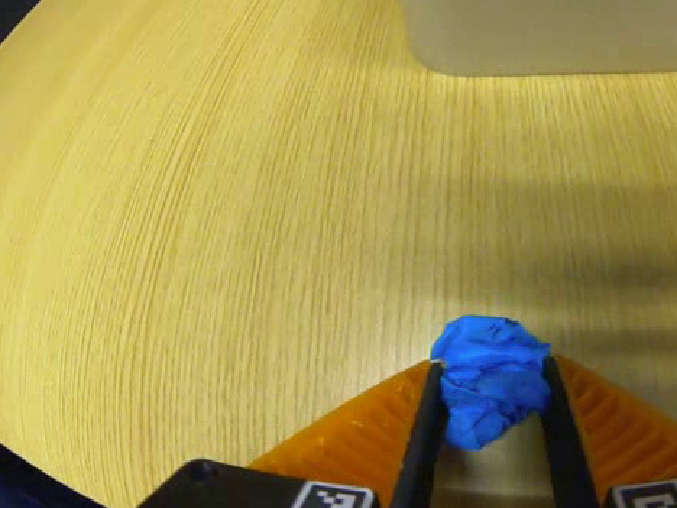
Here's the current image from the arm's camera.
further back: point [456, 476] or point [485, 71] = point [485, 71]
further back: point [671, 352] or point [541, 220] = point [541, 220]
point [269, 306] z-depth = 17.7cm
